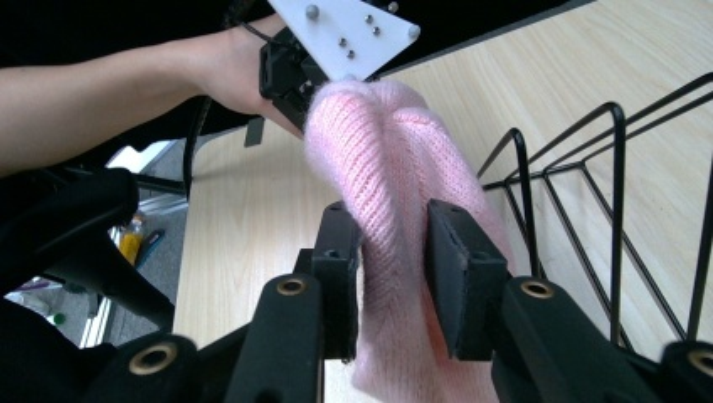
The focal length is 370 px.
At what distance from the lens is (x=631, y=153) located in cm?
29.8

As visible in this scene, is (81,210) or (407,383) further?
(81,210)

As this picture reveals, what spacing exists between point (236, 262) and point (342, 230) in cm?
29.9

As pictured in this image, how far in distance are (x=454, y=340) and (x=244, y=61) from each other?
0.240 metres

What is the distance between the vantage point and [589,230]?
277mm

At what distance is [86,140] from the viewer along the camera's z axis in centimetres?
32.3

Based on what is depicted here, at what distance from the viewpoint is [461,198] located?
126mm

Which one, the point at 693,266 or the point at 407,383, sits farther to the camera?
the point at 693,266

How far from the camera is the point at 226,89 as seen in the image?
267 mm

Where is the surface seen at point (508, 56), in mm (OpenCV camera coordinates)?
(165, -157, 394)

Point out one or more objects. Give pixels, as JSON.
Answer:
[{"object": "hat", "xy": [396, 193]}]

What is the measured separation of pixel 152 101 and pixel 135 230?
1247 millimetres

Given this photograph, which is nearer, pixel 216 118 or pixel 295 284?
pixel 295 284

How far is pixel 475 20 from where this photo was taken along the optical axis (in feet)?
3.590

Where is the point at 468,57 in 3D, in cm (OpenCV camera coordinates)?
(12.6, -16.1, 40.9)

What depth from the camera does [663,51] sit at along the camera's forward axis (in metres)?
0.339

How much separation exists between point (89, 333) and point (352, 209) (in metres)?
1.502

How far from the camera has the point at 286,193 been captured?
384 millimetres
